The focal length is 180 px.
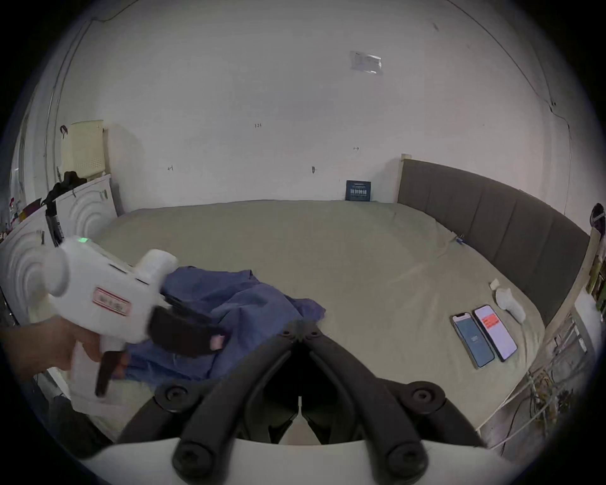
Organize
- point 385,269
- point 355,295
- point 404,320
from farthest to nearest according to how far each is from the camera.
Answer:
1. point 385,269
2. point 355,295
3. point 404,320

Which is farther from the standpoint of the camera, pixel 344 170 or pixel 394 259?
pixel 344 170

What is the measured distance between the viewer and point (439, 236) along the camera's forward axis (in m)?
0.58

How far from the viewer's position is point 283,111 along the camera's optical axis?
0.88 m

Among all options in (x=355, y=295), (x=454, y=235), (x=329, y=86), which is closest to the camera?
(x=355, y=295)

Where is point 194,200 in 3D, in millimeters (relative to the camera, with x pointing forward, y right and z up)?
(1077, -747, 290)

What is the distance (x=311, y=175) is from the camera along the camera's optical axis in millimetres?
1082

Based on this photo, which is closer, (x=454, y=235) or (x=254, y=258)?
(x=254, y=258)

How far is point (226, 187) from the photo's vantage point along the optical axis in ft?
3.49

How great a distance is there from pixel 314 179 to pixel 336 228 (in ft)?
1.79

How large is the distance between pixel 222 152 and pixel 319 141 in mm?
608

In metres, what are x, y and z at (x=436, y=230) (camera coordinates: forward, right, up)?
(0.626, 0.570, 0.053)

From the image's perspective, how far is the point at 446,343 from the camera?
239 mm

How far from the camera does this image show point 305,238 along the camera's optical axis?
59.9 cm

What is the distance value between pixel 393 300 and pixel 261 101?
1.17 metres

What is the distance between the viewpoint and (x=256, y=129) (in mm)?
918

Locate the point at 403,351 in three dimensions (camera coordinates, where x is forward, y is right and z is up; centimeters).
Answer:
(24.6, 17.6, -19.0)

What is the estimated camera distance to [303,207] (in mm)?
939

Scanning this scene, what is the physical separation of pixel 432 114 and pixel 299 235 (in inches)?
54.33

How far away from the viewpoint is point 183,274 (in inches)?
13.83

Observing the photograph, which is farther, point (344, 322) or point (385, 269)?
point (385, 269)

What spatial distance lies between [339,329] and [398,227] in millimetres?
551

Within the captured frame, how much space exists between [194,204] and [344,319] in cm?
121.3
